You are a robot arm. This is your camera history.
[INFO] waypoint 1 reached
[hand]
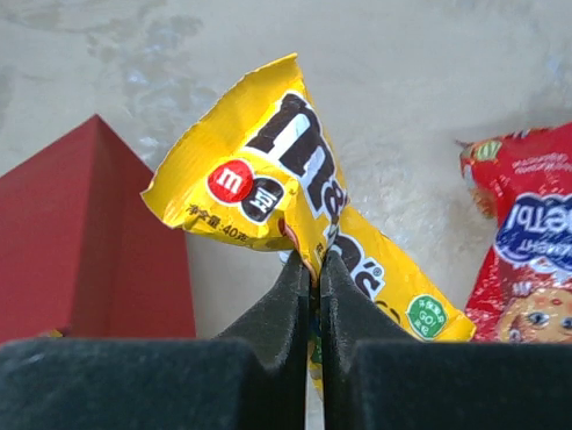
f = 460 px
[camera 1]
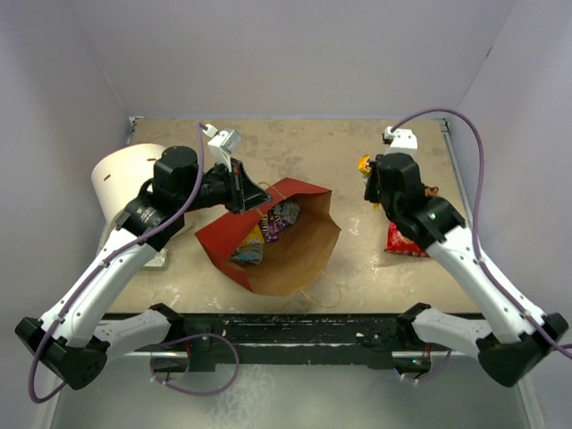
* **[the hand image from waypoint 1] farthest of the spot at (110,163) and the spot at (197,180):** the spot at (110,163)
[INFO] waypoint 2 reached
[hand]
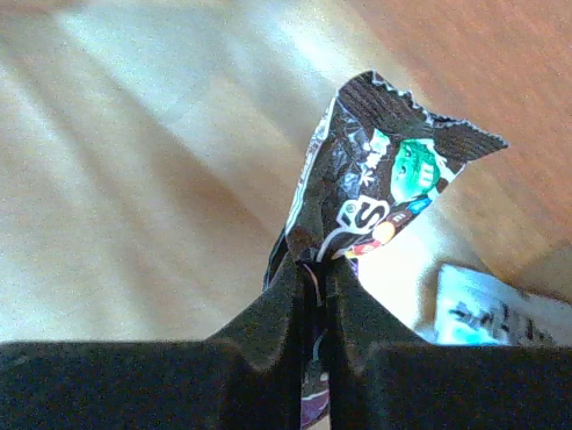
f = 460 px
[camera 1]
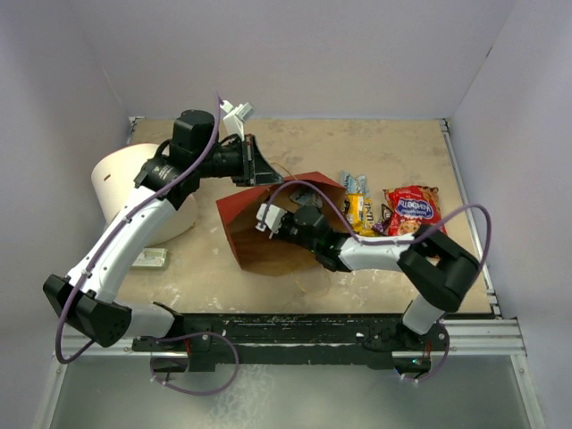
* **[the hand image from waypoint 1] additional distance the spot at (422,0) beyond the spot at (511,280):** 139 millimeters
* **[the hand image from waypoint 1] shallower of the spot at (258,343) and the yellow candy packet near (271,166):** the spot at (258,343)
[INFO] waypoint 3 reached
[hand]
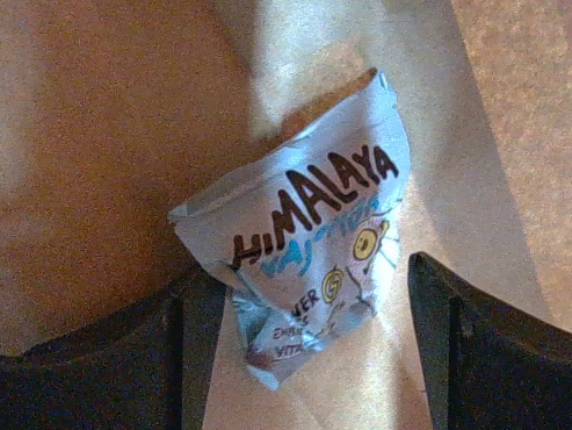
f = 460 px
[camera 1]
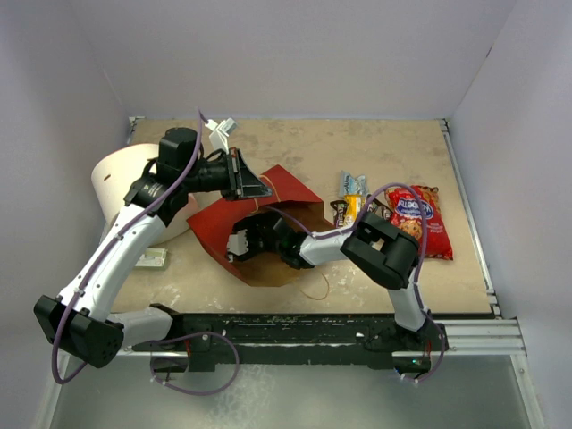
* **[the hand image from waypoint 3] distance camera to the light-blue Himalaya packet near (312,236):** 138 millimeters
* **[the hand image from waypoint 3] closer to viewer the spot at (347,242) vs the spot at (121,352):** the spot at (121,352)
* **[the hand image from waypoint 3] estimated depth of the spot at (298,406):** 173 millimeters
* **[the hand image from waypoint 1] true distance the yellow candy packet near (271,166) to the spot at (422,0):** 405 millimeters
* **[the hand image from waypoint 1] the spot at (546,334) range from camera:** 296 millimeters
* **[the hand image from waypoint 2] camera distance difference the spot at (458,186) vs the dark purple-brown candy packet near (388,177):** 178 millimeters
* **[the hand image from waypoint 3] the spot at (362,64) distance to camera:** 161 millimeters
